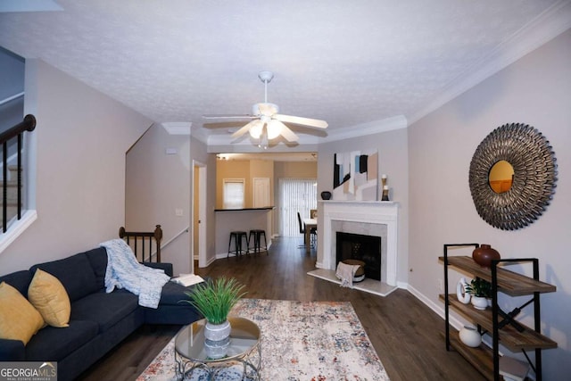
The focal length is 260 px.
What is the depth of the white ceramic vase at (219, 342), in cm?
192.8
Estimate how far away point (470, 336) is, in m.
2.357
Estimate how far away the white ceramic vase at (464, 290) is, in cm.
243.0
